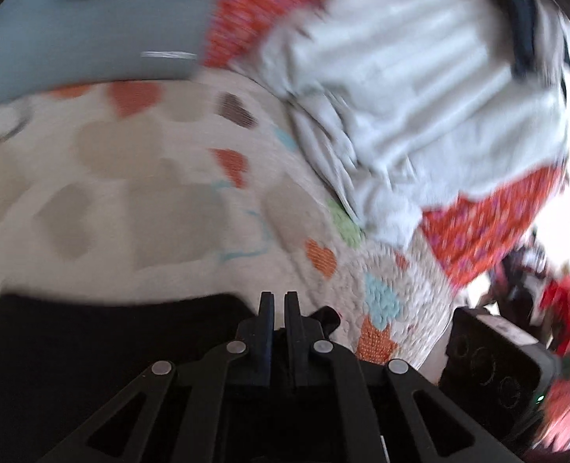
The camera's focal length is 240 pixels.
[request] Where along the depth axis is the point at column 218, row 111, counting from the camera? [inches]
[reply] Approx. 12.5 inches.
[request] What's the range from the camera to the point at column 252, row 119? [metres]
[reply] Approx. 0.356 metres.
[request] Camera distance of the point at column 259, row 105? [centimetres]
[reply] Approx. 38.8 centimetres.
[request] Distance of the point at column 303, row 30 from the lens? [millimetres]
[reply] Approx. 348 millimetres.
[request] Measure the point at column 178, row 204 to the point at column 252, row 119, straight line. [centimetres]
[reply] Approx. 20.8 centimetres.
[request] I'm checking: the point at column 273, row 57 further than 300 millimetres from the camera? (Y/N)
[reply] Y.
